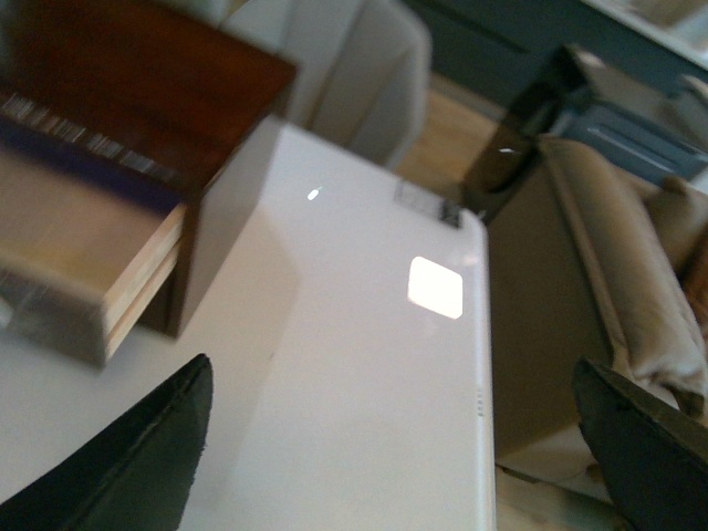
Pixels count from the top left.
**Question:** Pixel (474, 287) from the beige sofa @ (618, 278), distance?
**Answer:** 0.609 metres

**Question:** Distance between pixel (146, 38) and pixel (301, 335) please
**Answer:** 0.347 metres

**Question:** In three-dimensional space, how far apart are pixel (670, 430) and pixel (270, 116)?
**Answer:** 0.419 metres

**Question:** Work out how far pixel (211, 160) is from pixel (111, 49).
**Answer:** 0.151 metres

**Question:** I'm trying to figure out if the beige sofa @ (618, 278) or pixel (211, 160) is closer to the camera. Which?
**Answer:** pixel (211, 160)

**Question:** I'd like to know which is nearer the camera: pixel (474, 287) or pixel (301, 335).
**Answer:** pixel (301, 335)

